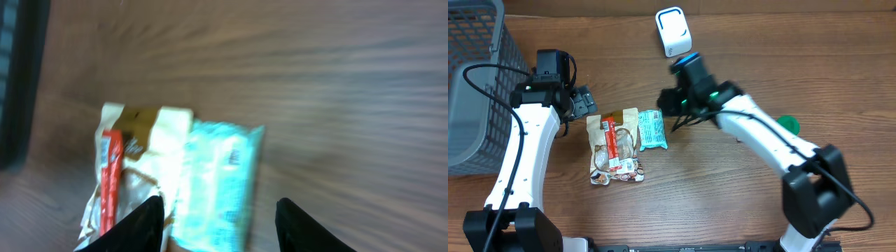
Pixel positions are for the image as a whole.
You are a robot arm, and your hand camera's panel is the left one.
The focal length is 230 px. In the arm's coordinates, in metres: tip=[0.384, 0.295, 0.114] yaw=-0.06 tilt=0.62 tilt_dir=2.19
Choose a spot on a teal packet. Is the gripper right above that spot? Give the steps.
Teal packet: at (218, 178)
Where the gripper would land: (277, 169)
Error right in the picture ≈ -0.051 m
Error up in the picture ≈ -0.010 m
Picture right, in the arm's axes = (cos(yaw), sin(yaw)) = (cos(-0.06), sin(-0.06)) = (0.998, -0.060)
Picture up, in the arm's axes = (-sin(yaw), cos(yaw)) = (0.060, 0.998)
Move = error right × picture right + error up × picture up = -0.051 × (0.998, -0.060) + (-0.010) × (0.060, 0.998) = (-0.051, -0.007) m
Target = tip + move = (0.384, 0.295) + (-0.051, -0.007) = (0.333, 0.288) m
Distance to move = √((-0.051)² + (-0.007)²) = 0.051 m
Lined up (within 0.02 m)? 0.051 ≥ 0.02, so no
